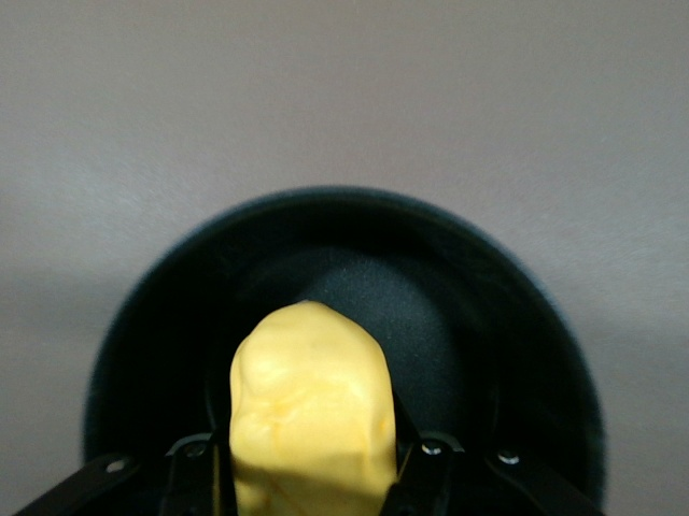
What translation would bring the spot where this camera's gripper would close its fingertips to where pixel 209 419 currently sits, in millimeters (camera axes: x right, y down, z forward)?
(-59, 22, 47)

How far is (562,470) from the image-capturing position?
15.2 centimetres

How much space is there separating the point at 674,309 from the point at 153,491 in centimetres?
23.8

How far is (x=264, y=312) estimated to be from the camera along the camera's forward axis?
221 mm

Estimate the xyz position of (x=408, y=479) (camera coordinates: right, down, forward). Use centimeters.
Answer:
(1.4, 5.2, 9.7)

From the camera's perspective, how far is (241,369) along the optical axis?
119 mm

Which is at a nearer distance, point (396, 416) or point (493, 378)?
point (396, 416)

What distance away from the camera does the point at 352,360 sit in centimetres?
11.8

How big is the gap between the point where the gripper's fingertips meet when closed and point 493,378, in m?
0.092

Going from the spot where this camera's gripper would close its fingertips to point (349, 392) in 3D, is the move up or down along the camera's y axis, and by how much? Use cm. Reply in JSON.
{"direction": "up", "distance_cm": 2.3}

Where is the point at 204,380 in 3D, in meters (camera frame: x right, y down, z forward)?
(-0.072, 0.061, 0.209)

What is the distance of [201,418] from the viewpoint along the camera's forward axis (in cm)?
20.5

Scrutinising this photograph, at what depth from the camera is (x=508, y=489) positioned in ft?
0.320

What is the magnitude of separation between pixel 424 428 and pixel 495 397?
0.127 feet

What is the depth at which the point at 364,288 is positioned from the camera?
216 mm

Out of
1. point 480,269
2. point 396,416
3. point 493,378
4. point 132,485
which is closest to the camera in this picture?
point 132,485

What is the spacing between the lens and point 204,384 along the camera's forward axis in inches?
8.24

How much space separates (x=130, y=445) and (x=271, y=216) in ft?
0.326

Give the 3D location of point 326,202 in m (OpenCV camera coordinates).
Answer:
(-0.007, -0.021, 0.153)

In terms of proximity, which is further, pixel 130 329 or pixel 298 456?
pixel 130 329

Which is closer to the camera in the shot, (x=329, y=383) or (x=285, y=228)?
(x=329, y=383)

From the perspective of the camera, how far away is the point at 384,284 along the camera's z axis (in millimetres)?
215

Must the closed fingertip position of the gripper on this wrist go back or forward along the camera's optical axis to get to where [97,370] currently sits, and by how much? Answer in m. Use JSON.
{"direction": "back", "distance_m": 0.024}

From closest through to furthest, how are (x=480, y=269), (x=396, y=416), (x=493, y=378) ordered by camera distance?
1. (x=396, y=416)
2. (x=480, y=269)
3. (x=493, y=378)

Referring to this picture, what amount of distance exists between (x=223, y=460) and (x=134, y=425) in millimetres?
57

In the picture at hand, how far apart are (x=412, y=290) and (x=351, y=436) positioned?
0.366 ft

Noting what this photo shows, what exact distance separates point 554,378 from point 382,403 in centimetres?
7.8
